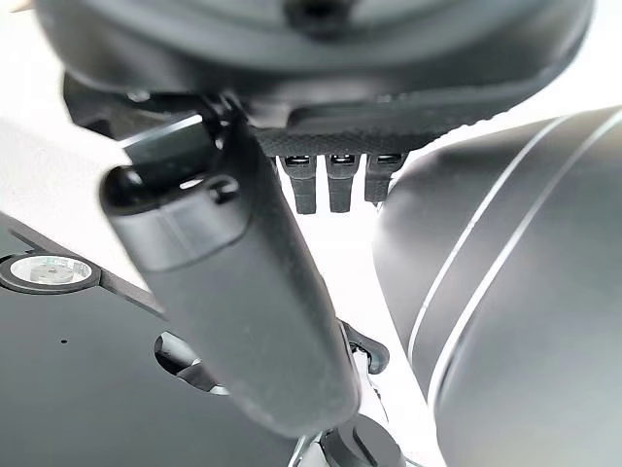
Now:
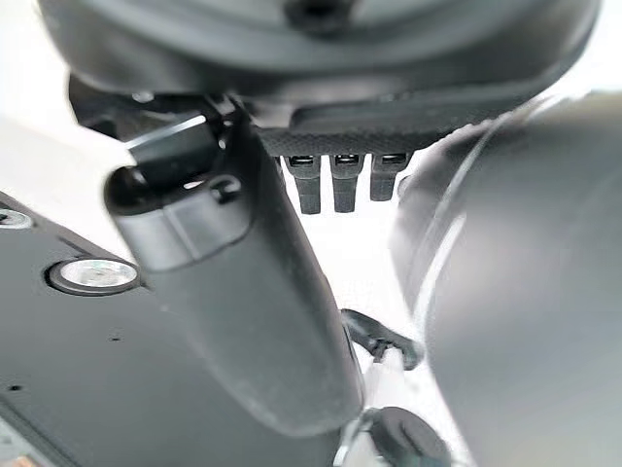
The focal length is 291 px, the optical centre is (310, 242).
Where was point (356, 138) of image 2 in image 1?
on the gripper
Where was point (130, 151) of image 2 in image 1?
on the gripper
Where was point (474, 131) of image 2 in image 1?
hidden
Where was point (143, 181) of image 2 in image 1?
on the gripper
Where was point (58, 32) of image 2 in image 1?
on the gripper
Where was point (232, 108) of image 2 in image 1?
on the gripper
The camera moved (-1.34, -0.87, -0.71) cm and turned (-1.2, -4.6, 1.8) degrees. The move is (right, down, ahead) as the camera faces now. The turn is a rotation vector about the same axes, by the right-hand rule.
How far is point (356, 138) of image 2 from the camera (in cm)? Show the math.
Match in image 1: it moves with the camera, so can't triangulate
Depth by eye ~ 7.9 cm
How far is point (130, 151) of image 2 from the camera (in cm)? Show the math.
Match in image 1: it moves with the camera, so can't triangulate
Depth by eye ~ 5.3 cm
